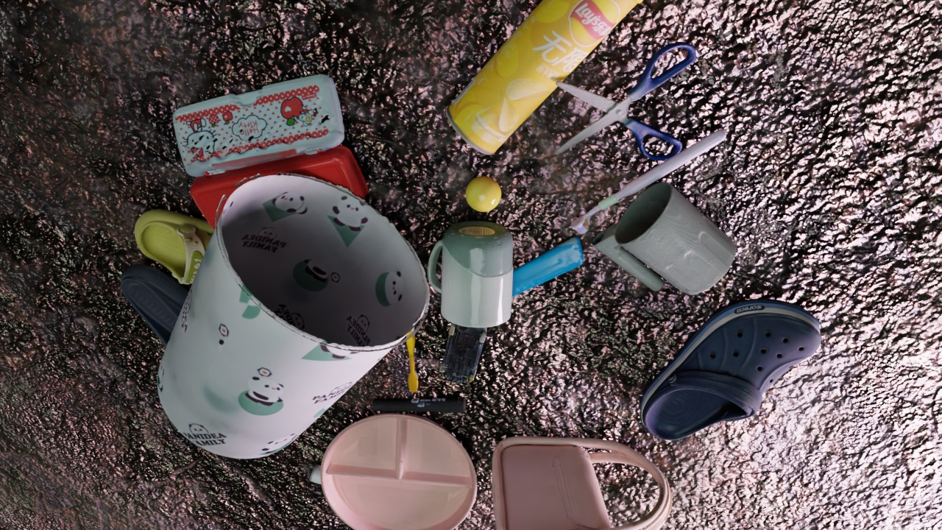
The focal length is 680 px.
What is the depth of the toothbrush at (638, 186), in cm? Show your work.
Opposite edges: (574, 230), (723, 130)
Real size parallel to the image plane ≈ 19.5 cm
Size in pixels = √((723 - 574)² + (230 - 130)²) = 179 px
Distance = focal length · real size / size in pixels = 680 · 19.5 / 179 = 74.1 cm
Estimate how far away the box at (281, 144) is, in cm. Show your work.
Opposite edges: (183, 164), (344, 125)
Real size parallel to the image plane ≈ 18.9 cm
Size in pixels = √((344 - 183)² + (164 - 125)²) = 166 px
Distance = focal length · real size / size in pixels = 680 · 18.9 / 166 = 77.4 cm
